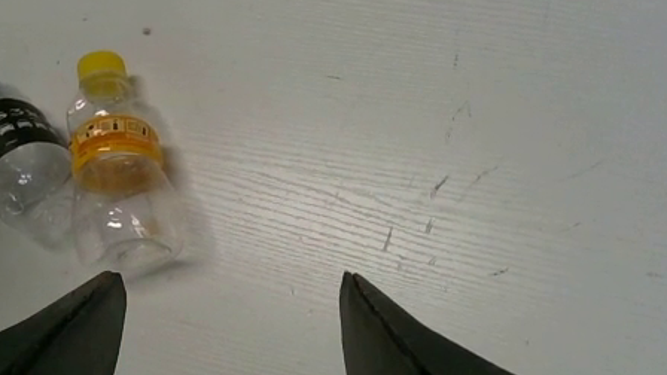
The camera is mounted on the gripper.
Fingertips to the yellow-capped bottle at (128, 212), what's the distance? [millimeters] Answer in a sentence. The distance from the fingertips to the yellow-capped bottle at (128, 212) is 233 millimeters.
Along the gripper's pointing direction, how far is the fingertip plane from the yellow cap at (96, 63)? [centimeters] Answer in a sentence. Only counting the approach direction, the yellow cap at (96, 63) is forward of the fingertip plane by 24.1 centimeters.
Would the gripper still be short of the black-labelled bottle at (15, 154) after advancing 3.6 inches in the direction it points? Yes.
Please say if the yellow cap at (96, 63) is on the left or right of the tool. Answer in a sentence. Compared with the jaws, the yellow cap at (96, 63) is off to the left.
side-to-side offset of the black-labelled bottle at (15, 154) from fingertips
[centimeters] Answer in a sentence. The lateral move that lines the hand up with the black-labelled bottle at (15, 154) is 14.4 centimeters to the left.
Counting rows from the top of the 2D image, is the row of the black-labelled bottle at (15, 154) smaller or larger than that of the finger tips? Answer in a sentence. The row number is smaller for the black-labelled bottle at (15, 154).
